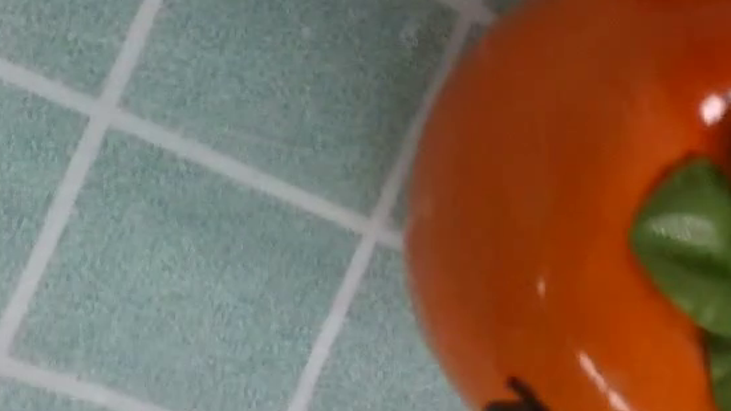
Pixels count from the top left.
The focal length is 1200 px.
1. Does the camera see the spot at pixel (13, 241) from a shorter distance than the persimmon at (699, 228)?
No
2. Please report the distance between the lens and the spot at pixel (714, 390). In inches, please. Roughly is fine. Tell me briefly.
The camera is 5 inches from the spot at pixel (714, 390).
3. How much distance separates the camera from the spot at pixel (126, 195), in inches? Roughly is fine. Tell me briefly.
The depth is 7 inches.
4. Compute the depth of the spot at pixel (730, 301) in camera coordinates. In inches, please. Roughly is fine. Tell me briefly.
Approximately 5 inches.
